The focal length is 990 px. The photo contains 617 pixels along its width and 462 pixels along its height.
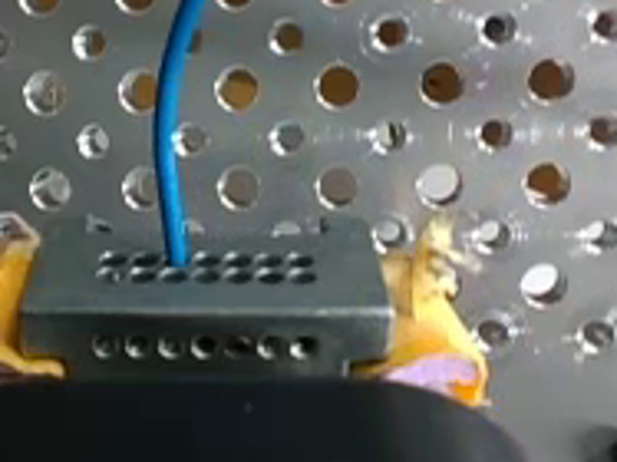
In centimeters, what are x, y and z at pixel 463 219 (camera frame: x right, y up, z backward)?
(3.1, 0.2, -20.1)

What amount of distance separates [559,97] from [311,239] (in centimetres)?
8.7

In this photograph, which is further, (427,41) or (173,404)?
(427,41)

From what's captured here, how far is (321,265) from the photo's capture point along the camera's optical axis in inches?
4.89

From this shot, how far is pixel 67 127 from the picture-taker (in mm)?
201

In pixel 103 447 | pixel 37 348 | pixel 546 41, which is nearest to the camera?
pixel 103 447

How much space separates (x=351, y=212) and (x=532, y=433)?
58 mm

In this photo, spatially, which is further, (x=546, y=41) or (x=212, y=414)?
(x=546, y=41)

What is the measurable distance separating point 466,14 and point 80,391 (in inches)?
5.21

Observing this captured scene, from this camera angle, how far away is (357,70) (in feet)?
0.646

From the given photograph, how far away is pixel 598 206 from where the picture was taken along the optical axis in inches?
7.87

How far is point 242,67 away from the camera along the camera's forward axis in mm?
198

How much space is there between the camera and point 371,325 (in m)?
0.117

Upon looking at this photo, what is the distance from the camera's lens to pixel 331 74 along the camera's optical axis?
19.8 centimetres

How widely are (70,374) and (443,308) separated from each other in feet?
0.159

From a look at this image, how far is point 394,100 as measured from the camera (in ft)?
0.649

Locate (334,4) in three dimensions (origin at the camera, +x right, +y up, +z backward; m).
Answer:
(0.005, 0.044, -0.195)

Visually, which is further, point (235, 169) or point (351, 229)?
point (235, 169)

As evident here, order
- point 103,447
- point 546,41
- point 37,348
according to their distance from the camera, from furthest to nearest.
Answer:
point 546,41, point 37,348, point 103,447

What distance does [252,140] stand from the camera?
7.88 inches

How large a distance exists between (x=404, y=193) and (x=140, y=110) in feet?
0.185

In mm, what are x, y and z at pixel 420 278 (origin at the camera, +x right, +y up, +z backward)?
(15, -6, -135)

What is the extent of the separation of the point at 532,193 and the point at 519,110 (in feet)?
0.055
